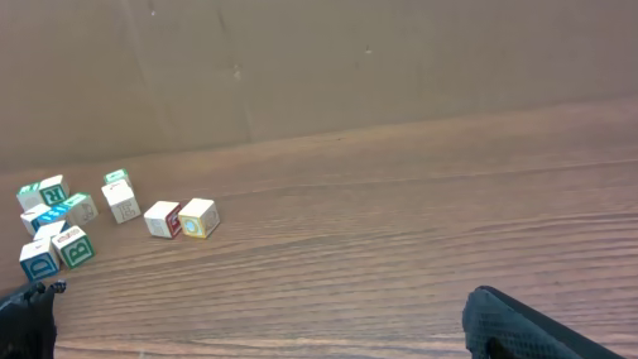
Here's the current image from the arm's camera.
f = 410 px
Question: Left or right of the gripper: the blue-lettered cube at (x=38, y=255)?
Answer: For the blue-lettered cube at (x=38, y=255), it's left.

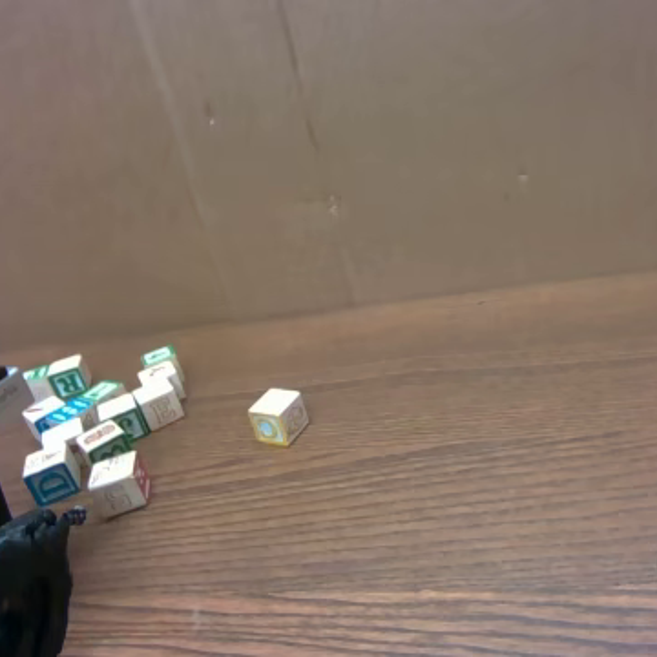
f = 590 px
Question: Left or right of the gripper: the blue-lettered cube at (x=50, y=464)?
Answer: For the blue-lettered cube at (x=50, y=464), it's left.

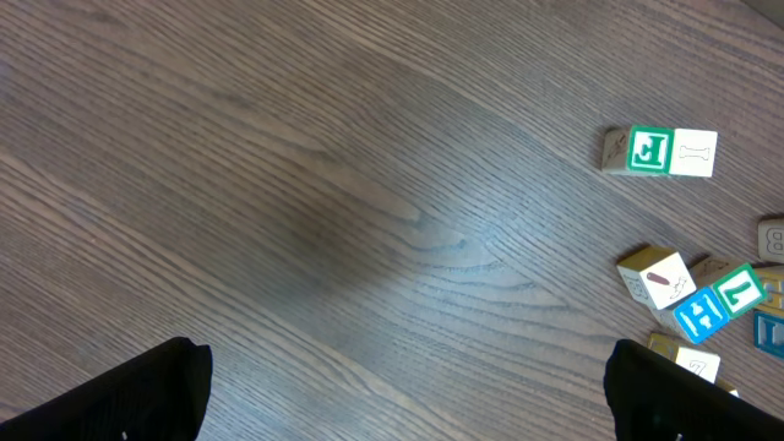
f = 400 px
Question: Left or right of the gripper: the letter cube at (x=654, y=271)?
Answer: For the letter cube at (x=654, y=271), it's right.

